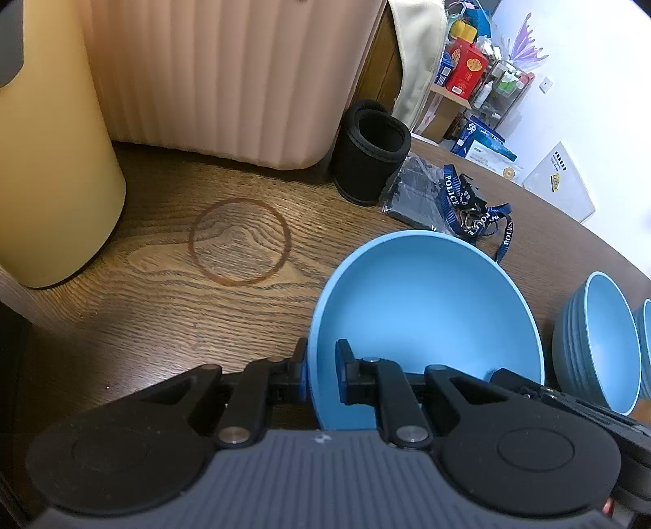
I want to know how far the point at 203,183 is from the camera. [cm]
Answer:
Its depth is about 23.9 centimetres.
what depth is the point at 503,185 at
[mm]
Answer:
Close to 351 millimetres.
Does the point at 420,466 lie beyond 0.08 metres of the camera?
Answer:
no
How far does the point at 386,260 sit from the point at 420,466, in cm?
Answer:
About 13.7 centimetres apart.
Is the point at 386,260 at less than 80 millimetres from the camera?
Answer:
no
